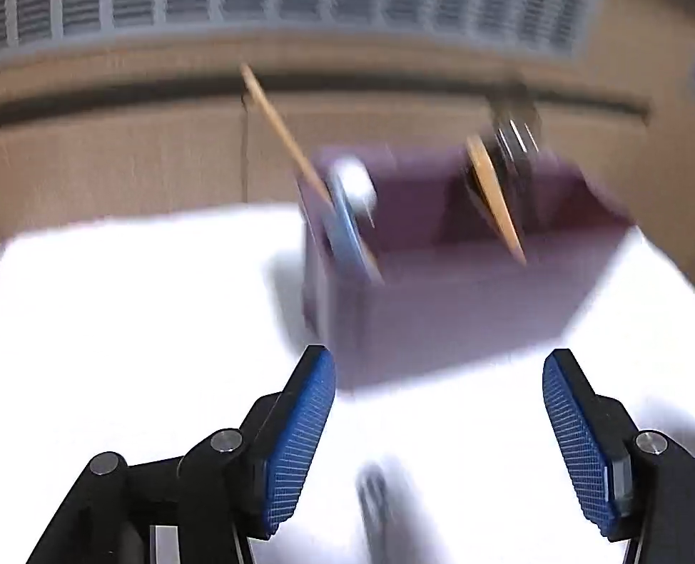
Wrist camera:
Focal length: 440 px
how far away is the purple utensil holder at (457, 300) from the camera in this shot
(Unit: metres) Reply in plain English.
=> I'd say 0.202m.
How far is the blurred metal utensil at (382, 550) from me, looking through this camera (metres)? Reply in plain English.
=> The blurred metal utensil at (382, 550) sits about 0.184m away.
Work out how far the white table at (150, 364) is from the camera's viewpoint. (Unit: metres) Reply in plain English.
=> Approximately 0.244m.
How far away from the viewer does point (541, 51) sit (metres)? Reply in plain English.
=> That's 0.312m.
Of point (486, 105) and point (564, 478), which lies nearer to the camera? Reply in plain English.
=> Point (564, 478) sits closer.
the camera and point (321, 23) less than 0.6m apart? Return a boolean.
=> true
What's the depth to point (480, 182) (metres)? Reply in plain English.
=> It's 0.233m away.
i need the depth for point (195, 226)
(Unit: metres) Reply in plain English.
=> About 0.334m.
